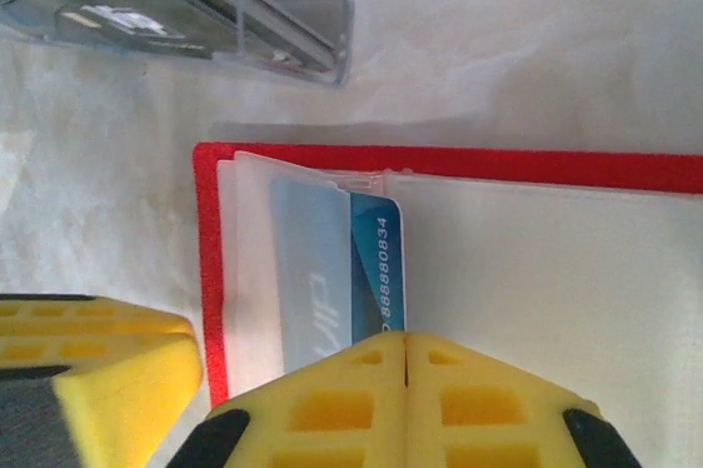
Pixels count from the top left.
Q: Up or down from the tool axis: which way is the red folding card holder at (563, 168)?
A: Up.
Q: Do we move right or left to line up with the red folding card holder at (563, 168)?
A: Right.
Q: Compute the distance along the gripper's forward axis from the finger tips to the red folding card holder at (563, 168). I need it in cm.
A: 1.3 centimetres.
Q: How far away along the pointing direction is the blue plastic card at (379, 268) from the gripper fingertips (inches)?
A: 0.6 inches.
